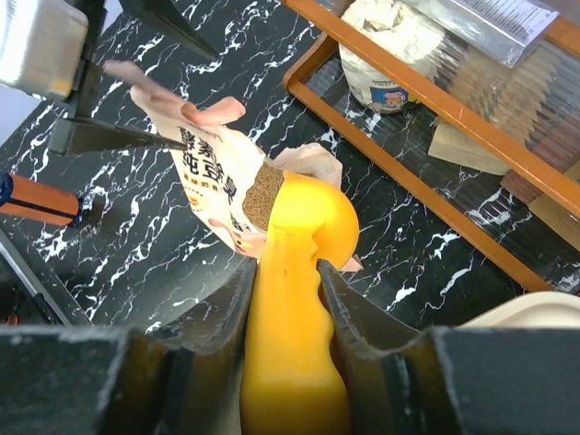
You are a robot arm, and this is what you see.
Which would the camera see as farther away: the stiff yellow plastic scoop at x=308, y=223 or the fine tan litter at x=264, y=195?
fine tan litter
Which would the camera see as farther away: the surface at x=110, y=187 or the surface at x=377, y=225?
surface at x=110, y=187
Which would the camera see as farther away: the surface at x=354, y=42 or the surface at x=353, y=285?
surface at x=353, y=285
